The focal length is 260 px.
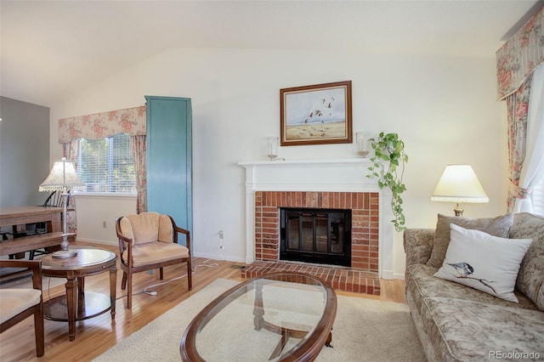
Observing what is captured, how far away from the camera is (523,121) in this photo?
222 cm

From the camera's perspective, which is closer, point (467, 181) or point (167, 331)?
point (167, 331)

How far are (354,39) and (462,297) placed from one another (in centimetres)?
255

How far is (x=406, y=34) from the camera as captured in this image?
2543 mm

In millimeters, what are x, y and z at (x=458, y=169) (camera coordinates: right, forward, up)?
(1752, 2447, 108)

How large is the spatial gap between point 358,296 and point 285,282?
930 mm

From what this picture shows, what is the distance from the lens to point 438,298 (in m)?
1.47

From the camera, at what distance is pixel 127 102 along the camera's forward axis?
423cm

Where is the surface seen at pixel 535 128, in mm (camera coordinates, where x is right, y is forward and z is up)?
(2094, 2074, 416)

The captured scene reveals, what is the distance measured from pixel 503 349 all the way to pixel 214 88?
3733 mm

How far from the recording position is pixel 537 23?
195cm

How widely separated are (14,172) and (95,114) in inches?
67.0

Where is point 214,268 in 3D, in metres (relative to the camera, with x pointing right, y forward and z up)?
(-0.73, 3.33, -1.11)

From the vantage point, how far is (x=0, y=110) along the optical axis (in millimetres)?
4273

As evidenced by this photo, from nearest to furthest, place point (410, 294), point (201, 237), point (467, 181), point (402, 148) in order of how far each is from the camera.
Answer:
point (410, 294), point (467, 181), point (402, 148), point (201, 237)

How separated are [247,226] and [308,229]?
0.81 metres

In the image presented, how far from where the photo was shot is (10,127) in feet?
14.5

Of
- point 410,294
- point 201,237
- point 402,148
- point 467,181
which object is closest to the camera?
point 410,294

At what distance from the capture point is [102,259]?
2.02m

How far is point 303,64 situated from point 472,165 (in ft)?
7.32

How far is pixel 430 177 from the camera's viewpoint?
2873 millimetres

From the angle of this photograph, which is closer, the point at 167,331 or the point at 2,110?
the point at 167,331
